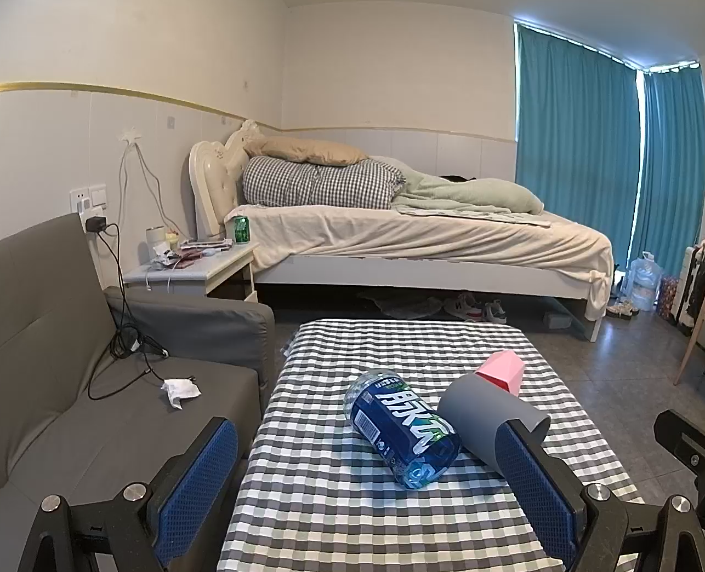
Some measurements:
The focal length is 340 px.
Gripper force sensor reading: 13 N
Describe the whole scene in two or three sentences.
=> A two-jawed gripper with blue pads faces a surface covered in checked cloth, with a plastic bottle, a grey cylindrical object and a pink object on it. A grey sofa is on the left, and a bed with a pale ornate headboard stands behind. Teal curtains hang on the right side of the room.
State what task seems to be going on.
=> The gripper seems to be about to pick up or move one of the objects on the cloth-covered surface.
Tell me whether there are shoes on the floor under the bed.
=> Yes, there are.
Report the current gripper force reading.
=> 13 N
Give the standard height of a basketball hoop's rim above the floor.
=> 10 feet (about 3.05 m)
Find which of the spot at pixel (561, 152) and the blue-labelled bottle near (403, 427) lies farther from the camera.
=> spot at pixel (561, 152)
